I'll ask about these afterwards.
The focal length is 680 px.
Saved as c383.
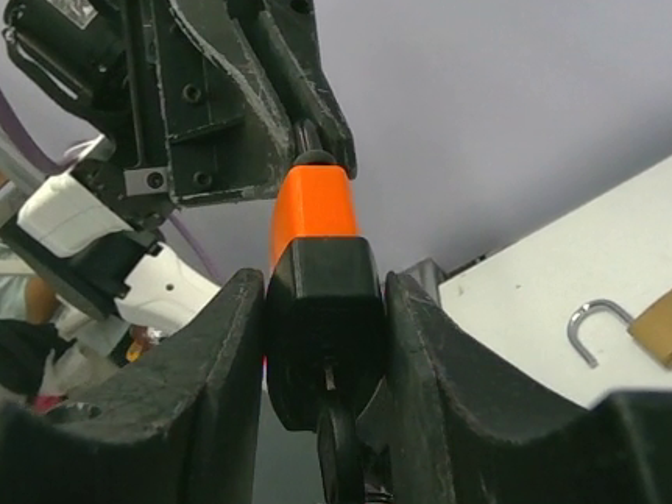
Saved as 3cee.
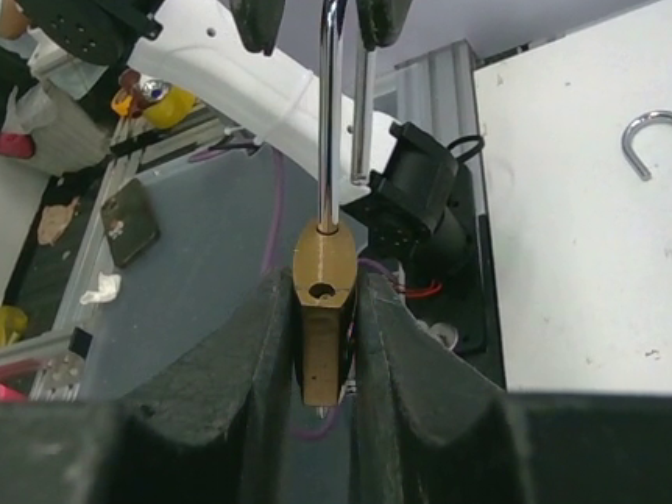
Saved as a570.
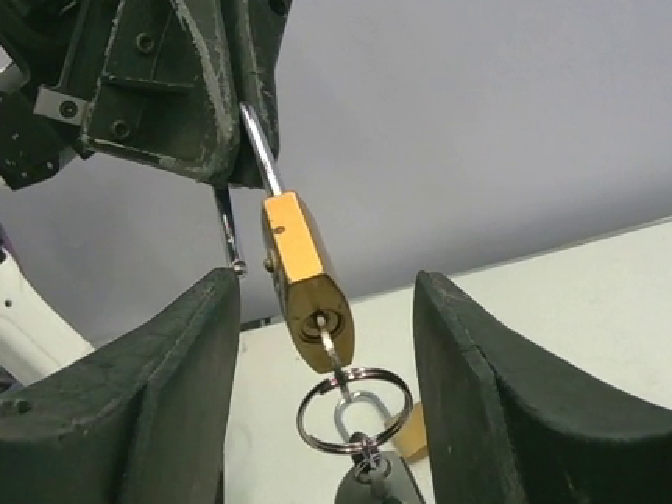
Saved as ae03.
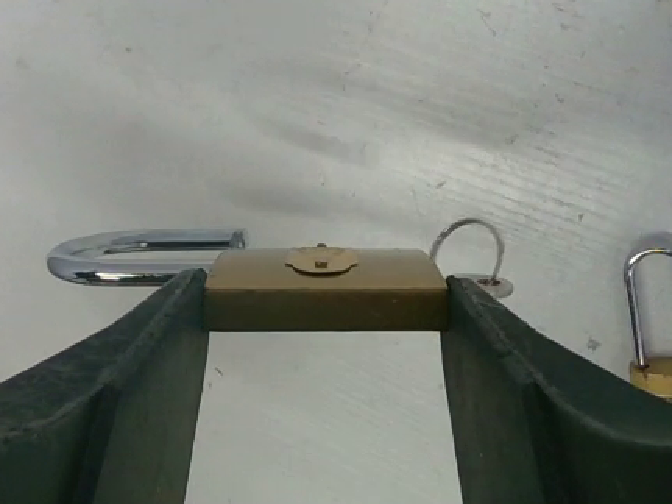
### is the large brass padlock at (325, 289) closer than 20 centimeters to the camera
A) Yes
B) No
A) Yes

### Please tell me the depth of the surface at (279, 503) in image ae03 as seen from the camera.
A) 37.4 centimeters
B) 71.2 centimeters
A) 37.4 centimeters

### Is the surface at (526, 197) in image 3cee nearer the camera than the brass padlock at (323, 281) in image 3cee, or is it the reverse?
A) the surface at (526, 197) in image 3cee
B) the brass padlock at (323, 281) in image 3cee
B) the brass padlock at (323, 281) in image 3cee

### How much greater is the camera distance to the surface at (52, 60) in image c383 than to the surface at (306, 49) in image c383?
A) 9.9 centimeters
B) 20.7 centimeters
A) 9.9 centimeters

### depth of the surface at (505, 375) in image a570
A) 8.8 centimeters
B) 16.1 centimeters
A) 8.8 centimeters

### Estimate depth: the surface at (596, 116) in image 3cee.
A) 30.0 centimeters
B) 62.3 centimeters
B) 62.3 centimeters

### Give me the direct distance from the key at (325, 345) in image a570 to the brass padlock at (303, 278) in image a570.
1.5 centimeters

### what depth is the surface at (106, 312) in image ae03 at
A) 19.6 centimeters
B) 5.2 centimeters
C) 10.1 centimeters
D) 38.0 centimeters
D) 38.0 centimeters

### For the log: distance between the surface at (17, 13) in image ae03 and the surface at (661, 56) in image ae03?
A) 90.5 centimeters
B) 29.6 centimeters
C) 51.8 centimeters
B) 29.6 centimeters

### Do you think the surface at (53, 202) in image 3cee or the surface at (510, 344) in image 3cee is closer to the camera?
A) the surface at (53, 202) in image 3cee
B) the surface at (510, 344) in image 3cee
B) the surface at (510, 344) in image 3cee

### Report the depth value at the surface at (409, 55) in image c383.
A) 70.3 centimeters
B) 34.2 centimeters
A) 70.3 centimeters

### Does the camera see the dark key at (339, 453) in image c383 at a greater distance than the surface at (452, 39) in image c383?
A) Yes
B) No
B) No

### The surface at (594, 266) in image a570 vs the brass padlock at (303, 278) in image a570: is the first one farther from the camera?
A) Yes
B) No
A) Yes

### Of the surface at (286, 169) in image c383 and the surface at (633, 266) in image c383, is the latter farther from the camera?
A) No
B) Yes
B) Yes

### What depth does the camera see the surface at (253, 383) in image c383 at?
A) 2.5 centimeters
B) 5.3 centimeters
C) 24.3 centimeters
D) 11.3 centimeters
D) 11.3 centimeters

